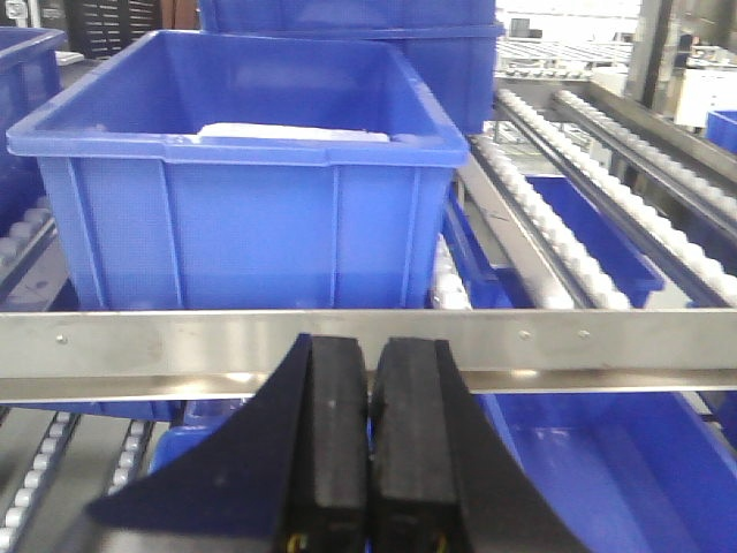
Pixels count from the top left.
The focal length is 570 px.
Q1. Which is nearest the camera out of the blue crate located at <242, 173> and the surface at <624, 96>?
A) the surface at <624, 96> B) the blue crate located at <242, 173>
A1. B

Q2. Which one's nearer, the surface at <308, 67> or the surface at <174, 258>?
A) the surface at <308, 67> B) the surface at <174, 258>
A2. B

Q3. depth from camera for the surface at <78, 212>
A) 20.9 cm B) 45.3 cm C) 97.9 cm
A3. B

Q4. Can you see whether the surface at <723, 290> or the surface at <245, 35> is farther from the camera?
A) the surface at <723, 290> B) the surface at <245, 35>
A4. B

